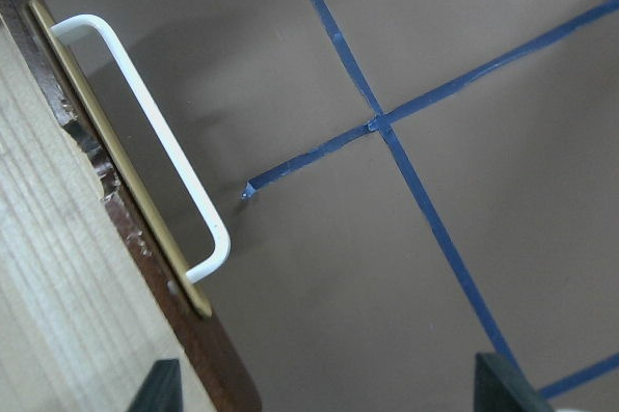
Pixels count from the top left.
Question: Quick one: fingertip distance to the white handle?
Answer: 239 mm.

